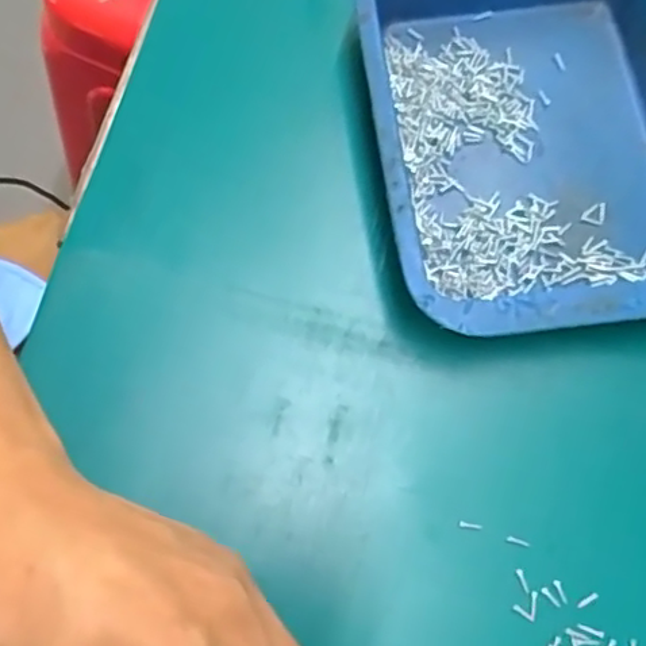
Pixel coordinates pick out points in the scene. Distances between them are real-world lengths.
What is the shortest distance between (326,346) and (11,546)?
0.13 meters

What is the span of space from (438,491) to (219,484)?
0.243 feet

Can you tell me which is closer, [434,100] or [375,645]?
[375,645]

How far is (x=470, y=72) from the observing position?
12.34 inches

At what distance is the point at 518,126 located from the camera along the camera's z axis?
12.17 inches

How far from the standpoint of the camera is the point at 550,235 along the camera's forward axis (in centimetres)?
29.5

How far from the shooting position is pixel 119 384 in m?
0.27

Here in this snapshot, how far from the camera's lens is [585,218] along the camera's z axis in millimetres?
297

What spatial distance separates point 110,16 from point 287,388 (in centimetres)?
47.8

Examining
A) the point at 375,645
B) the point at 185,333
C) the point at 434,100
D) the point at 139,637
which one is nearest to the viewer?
the point at 139,637

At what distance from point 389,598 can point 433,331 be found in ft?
0.31

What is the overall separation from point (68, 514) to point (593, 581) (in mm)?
170

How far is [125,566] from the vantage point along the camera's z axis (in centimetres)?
20.3

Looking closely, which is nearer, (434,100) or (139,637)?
(139,637)

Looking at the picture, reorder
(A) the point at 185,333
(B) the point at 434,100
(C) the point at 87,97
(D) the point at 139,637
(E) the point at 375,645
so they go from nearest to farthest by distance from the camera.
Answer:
(D) the point at 139,637, (E) the point at 375,645, (A) the point at 185,333, (B) the point at 434,100, (C) the point at 87,97

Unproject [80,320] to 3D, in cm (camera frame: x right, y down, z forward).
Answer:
(-8.7, -0.1, 27.7)

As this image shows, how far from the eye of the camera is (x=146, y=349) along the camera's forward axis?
0.910ft

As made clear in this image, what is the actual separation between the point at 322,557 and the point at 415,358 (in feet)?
0.25

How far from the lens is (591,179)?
0.30m

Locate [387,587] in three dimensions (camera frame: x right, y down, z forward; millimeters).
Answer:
(21, 87, 258)

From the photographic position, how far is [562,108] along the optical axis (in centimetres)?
31.3

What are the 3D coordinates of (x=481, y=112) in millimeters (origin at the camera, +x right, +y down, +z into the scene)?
(61, -81, 310)

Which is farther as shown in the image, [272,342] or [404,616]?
[272,342]
